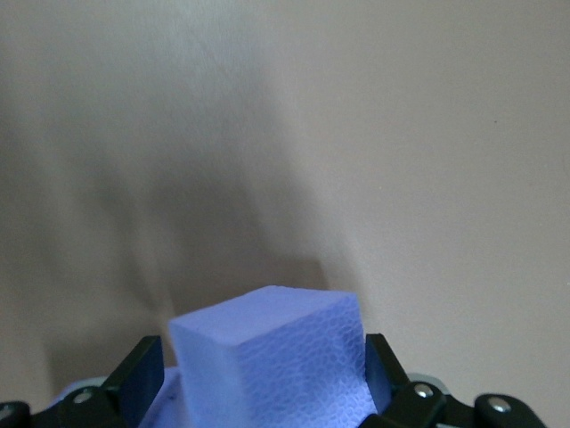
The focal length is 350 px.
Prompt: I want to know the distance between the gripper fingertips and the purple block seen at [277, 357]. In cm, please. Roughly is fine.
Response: ~4 centimeters

